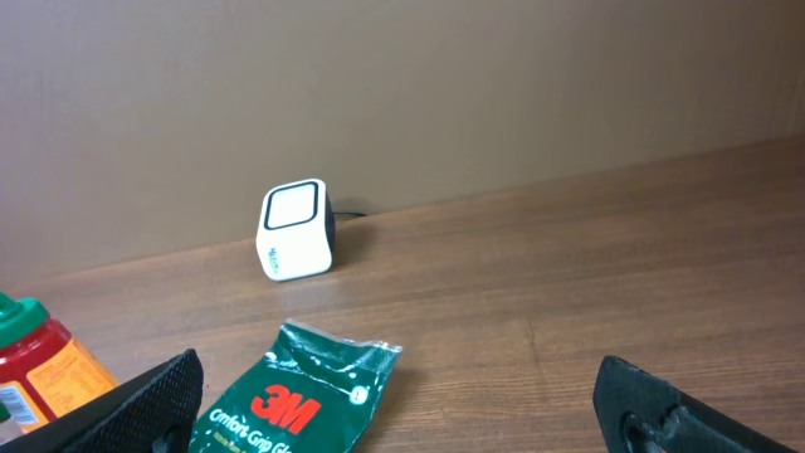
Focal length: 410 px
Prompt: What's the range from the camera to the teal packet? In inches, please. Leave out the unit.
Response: 12.1

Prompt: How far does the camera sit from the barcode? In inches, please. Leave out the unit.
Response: 9.4

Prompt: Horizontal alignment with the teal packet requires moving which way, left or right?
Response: left

